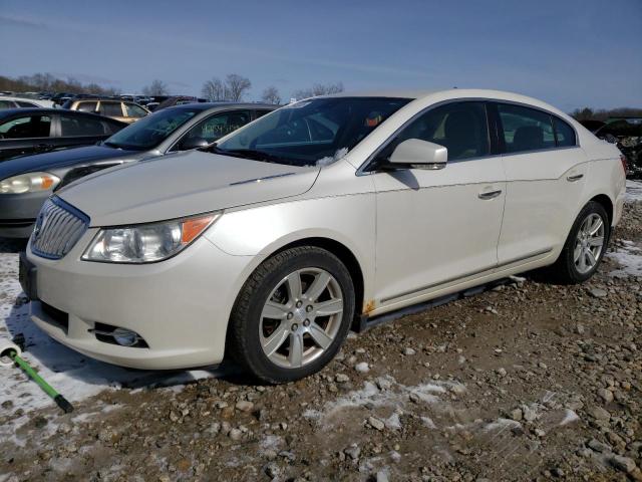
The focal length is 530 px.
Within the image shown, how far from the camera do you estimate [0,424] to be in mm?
2430

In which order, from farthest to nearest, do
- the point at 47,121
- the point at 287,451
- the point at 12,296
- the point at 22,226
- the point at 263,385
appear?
1. the point at 47,121
2. the point at 22,226
3. the point at 12,296
4. the point at 263,385
5. the point at 287,451

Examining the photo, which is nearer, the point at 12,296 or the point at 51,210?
the point at 51,210

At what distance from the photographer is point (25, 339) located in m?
3.25

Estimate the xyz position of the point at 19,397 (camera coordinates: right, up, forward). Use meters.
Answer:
(-1.52, -0.79, 2.65)

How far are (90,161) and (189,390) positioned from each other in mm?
3120

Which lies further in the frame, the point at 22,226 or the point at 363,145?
the point at 22,226

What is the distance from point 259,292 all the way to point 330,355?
0.68m

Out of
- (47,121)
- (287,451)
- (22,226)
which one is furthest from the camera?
(47,121)

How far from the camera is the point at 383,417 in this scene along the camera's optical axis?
2.57 metres

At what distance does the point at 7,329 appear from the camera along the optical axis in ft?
11.1

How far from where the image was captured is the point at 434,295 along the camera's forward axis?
134 inches

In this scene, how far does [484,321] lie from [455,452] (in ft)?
5.28

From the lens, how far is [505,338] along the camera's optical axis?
3.52 meters

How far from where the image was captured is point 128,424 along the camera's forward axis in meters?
2.47

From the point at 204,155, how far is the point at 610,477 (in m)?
2.86

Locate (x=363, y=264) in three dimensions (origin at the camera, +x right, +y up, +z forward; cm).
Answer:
(24, -13, 293)

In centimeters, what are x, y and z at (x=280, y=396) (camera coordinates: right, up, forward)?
(-21, -81, 274)

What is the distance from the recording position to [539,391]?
2.86 m

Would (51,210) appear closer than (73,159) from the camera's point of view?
Yes

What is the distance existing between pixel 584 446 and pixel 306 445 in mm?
1261

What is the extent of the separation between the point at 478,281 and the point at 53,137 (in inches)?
228

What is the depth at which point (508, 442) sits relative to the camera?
94.5 inches
